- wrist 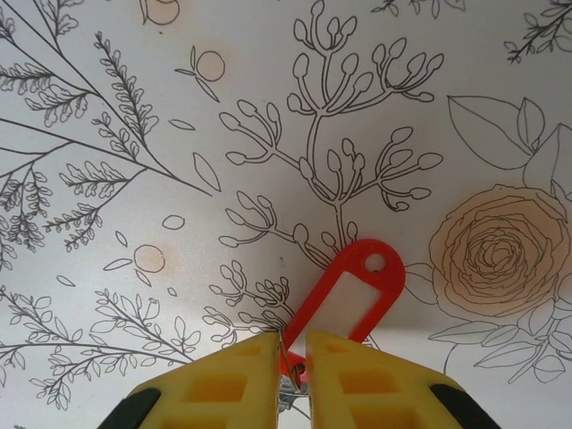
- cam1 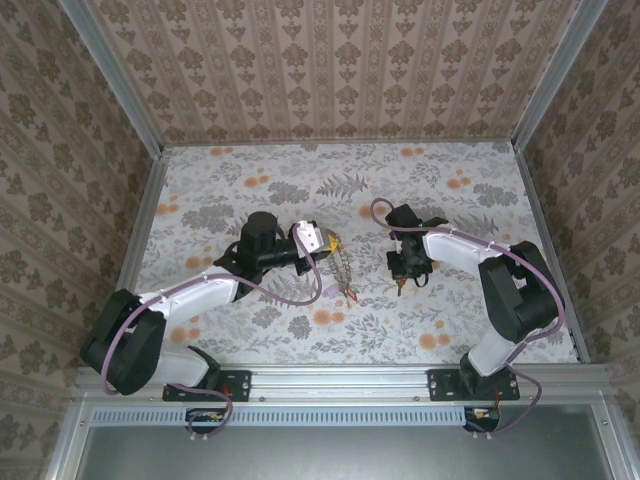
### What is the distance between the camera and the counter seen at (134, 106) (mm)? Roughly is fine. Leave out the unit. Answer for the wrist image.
87

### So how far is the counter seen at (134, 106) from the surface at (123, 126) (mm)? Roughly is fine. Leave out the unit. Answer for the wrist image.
6

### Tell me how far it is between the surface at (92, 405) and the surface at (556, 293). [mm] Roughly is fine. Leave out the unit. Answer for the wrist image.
149

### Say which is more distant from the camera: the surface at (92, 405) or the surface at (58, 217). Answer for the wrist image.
surface at (92, 405)

